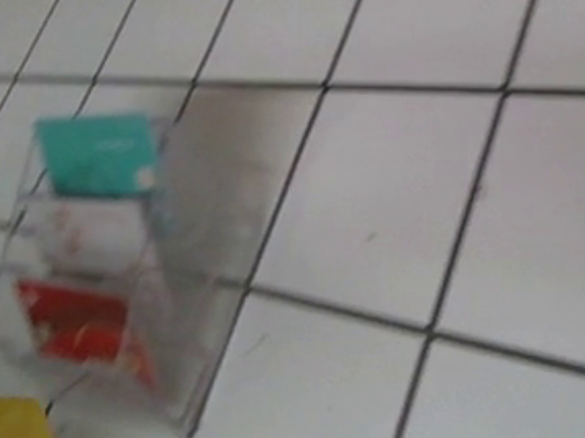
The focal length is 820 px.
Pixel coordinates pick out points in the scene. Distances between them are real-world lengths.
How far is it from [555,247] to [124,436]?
210 mm

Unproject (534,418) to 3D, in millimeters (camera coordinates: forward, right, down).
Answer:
(258, 77, 64)

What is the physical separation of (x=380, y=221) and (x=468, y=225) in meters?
0.042

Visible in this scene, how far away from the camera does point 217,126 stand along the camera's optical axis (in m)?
0.427

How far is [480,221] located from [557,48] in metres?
0.075

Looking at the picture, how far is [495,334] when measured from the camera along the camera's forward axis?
278 millimetres

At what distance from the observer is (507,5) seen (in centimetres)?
32.9

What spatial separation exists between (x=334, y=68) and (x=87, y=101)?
0.648ft

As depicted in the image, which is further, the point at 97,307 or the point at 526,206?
the point at 97,307

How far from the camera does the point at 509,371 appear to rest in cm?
27.0

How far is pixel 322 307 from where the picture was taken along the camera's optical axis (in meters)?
0.334

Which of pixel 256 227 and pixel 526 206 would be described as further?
pixel 256 227

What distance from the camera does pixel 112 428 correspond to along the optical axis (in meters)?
0.388

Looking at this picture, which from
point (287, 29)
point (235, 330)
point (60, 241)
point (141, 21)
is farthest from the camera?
point (141, 21)

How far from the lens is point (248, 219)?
38.0cm

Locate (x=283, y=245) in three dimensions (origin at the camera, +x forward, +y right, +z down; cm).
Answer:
(36.2, -0.3, 1.1)

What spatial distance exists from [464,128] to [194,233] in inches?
4.88

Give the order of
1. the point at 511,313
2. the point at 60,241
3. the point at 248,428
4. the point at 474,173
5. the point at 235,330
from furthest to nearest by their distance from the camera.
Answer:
1. the point at 60,241
2. the point at 235,330
3. the point at 248,428
4. the point at 474,173
5. the point at 511,313

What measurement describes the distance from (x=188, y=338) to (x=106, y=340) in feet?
0.108

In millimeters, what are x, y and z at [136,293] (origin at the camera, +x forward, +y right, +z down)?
(338, -59, 28)

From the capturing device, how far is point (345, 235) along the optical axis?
1.118 feet

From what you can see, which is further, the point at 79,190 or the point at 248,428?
the point at 79,190

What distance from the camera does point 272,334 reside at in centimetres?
34.6
